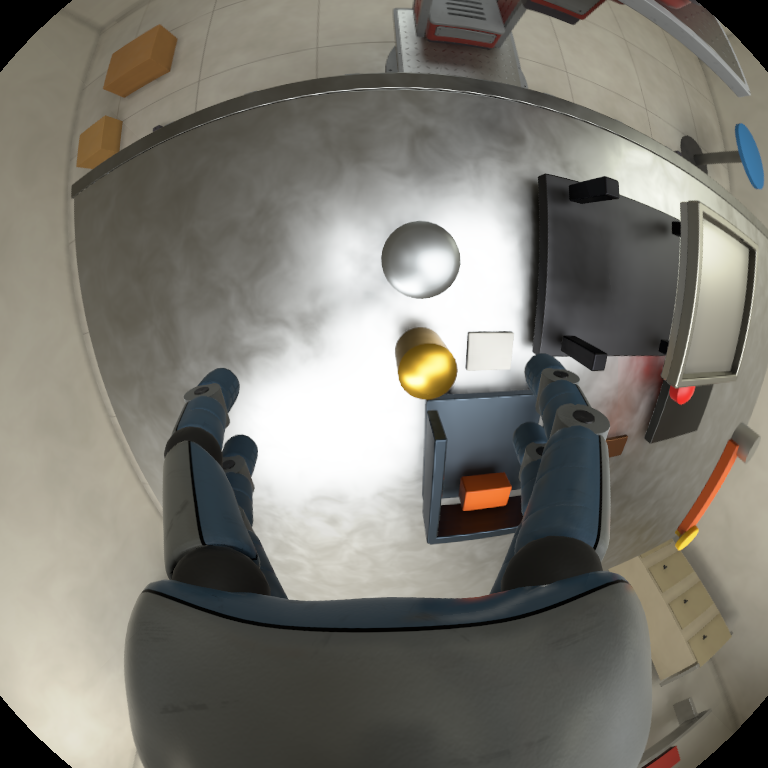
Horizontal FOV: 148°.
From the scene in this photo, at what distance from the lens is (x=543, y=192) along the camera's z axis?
0.228 meters

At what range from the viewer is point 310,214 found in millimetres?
262

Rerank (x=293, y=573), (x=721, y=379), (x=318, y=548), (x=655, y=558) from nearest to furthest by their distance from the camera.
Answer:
1. (x=721, y=379)
2. (x=318, y=548)
3. (x=293, y=573)
4. (x=655, y=558)

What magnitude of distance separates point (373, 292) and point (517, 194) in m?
0.193

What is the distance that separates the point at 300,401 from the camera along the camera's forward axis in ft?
1.145

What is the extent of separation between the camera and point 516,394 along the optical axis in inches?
12.93

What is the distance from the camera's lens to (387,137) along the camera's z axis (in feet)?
0.749

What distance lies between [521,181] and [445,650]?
359 mm

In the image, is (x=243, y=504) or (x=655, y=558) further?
(x=655, y=558)

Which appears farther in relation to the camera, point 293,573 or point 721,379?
point 293,573

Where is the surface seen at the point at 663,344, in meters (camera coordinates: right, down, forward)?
(0.370, -0.052, 0.269)

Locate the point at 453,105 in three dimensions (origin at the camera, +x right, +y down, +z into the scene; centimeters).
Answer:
(7.3, -29.2, 20.9)

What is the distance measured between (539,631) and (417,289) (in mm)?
274

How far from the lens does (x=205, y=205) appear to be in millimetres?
248

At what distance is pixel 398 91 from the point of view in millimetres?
203

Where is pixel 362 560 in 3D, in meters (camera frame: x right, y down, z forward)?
(-0.040, 0.330, 0.490)

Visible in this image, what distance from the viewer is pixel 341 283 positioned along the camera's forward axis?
293 mm

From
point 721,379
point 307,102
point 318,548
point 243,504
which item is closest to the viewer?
point 243,504

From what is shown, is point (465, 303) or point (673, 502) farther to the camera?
point (673, 502)

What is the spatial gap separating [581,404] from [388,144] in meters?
0.296

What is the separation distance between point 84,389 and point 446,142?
2.040m

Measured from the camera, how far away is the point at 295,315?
0.306 m

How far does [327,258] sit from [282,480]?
30.8 centimetres
